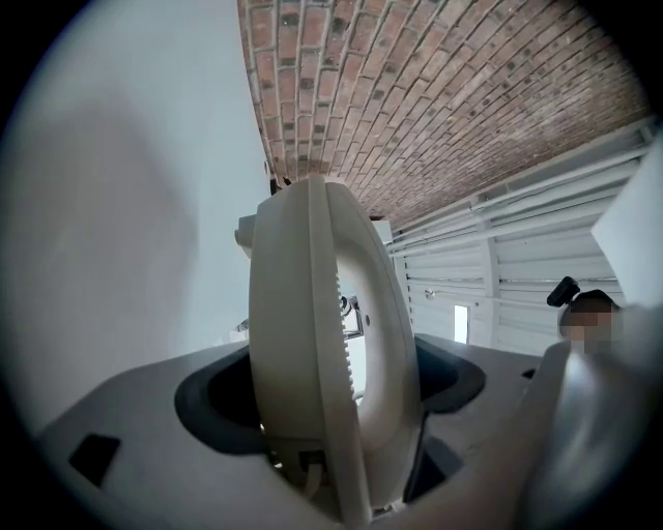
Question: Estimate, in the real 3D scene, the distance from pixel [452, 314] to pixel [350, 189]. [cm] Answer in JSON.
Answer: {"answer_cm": 236}

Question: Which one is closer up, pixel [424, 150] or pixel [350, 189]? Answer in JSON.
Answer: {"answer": "pixel [424, 150]"}

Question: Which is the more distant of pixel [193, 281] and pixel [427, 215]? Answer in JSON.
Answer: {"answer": "pixel [427, 215]"}

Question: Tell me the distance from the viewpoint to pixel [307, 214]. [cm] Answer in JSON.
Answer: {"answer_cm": 8}

